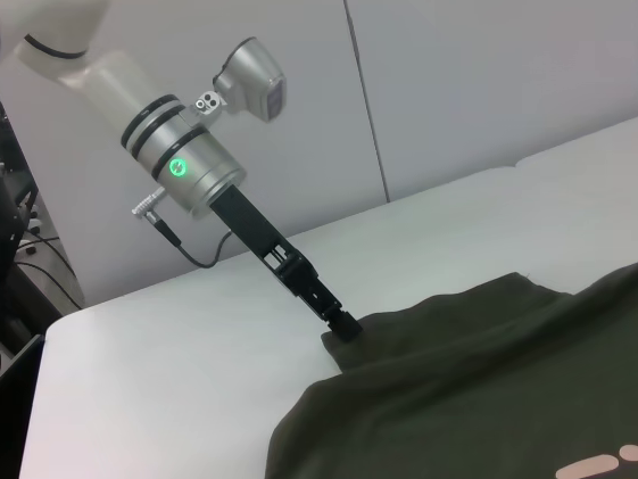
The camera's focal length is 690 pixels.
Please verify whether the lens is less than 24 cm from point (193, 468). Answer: nope
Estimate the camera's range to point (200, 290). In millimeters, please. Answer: 774 mm
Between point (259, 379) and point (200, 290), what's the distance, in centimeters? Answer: 22.7 cm
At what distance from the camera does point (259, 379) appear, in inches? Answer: 22.5 in
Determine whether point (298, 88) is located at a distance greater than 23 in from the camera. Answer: yep
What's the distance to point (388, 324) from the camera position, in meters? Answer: 0.591 m
